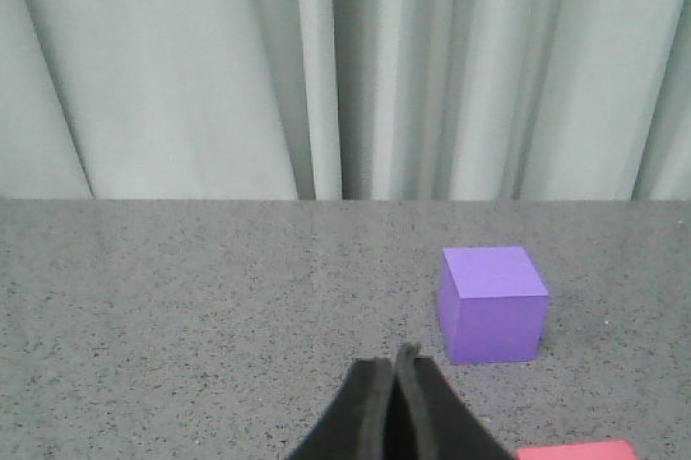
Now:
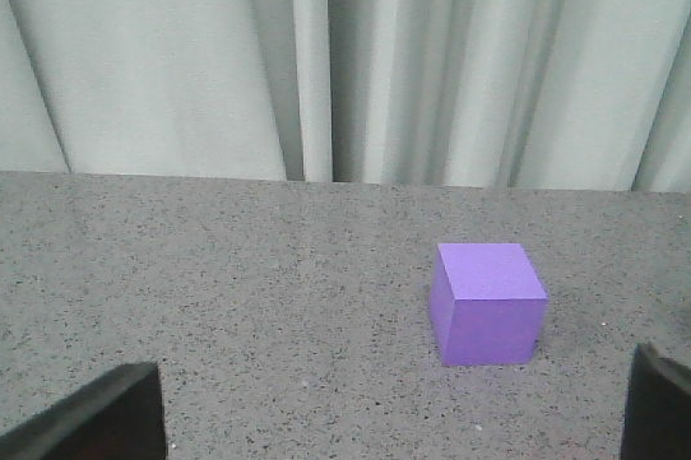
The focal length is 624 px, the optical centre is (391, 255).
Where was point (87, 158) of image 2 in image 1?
[109, 183]
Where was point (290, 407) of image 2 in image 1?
[306, 404]
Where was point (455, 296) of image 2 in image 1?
[461, 295]
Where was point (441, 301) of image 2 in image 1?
[448, 301]
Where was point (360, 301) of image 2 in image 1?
[371, 307]
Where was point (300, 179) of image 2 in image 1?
[311, 197]
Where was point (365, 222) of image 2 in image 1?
[374, 235]
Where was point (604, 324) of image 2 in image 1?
[608, 322]
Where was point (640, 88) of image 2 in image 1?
[634, 99]
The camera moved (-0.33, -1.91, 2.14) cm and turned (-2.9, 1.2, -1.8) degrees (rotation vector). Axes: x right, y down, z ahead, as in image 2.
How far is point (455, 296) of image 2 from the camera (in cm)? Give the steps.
Same point in image 1: (461, 295)
Lens distortion: small
Without the rotation = (461, 295) rotated by (2.9, -1.2, 1.8) degrees = (447, 265)
Disparity in y = 265 − 296 = -31 px
Pixels from centre = 265 − 255 = 10 px
Depth = (focal length × move down − pixels from centre × move ahead) ÷ disparity = (624 × (-1.91) − 10 × 2.14) ÷ (-31) = (-1191.84 − 21.4) ÷ (-31) = -1213.24 ÷ (-31) = 39.1 cm
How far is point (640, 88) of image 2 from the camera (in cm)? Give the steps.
Same point in image 1: (634, 99)
Lens distortion: small
Without the rotation = (634, 99) rotated by (2.9, -1.2, 1.8) degrees = (628, 74)
Disparity in y = 74 − 88 = -14 px
Pixels from centre = 74 − 255 = -181 px
Depth = (focal length × move down − pixels from centre × move ahead) ÷ disparity = (624 × (-1.91) − (-181) × 2.14) ÷ (-14) = (-1191.84 − (-387.34)) ÷ (-14) = -804.5 ÷ (-14) = 57.5 cm
